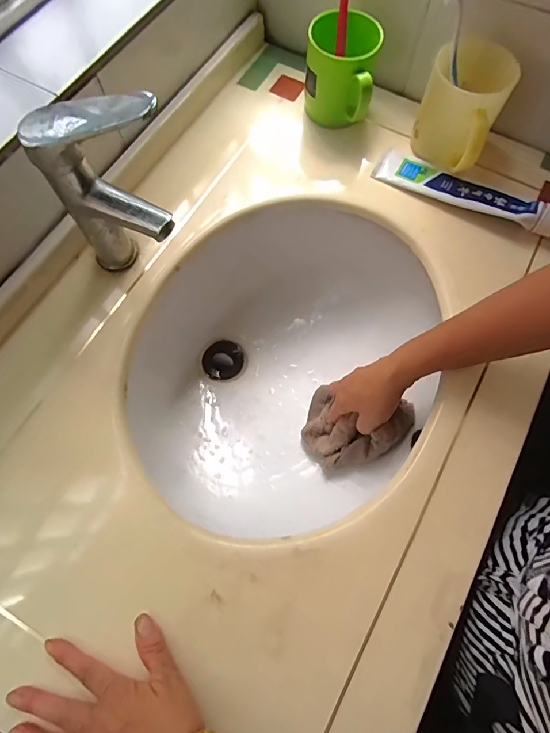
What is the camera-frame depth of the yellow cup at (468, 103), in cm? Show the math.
Edges: (491, 41), (430, 164)
Physical span parallel to the image plane ≈ 16.0 cm
Span in pixels = √((491 - 430)² + (164 - 41)²) = 137 px
Focal length ≈ 410 px
Distance from the camera = focal length · physical span / span in pixels = 410 · 16.0 / 137 = 47.9 cm
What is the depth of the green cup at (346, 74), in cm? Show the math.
Edges: (351, 9), (343, 127)
Physical span parallel to the image plane ≈ 14.6 cm
Span in pixels = √((351 - 343)² + (127 - 9)²) = 118 px
Distance from the camera = focal length · physical span / span in pixels = 410 · 14.6 / 118 = 50.7 cm
